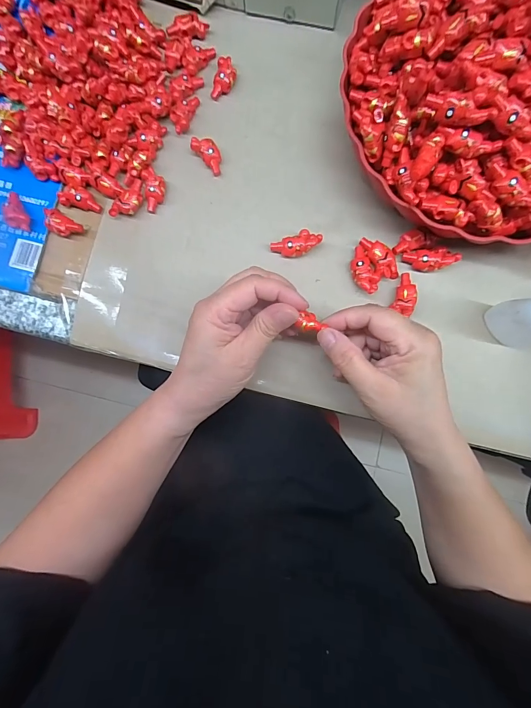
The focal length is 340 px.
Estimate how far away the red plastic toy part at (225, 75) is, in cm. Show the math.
Edges: (225, 56), (216, 100)
Physical span: about 4.1 cm
Span in the image = sqrt((225 - 216)^2 + (100 - 56)^2) = 45 px
Depth = focal length * physical span / span in the image = 340 * 4.1 / 45 = 31.0 cm
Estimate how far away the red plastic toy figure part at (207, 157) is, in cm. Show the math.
Edges: (191, 138), (221, 172)
Physical span: about 4.0 cm
Span in the image = sqrt((221 - 191)^2 + (172 - 138)^2) = 45 px
Depth = focal length * physical span / span in the image = 340 * 4.0 / 45 = 30.2 cm
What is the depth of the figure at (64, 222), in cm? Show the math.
Edges: (45, 210), (82, 234)
Physical span: about 3.9 cm
Span in the image = sqrt((82 - 45)^2 + (234 - 210)^2) = 44 px
Depth = focal length * physical span / span in the image = 340 * 3.9 / 44 = 30.1 cm
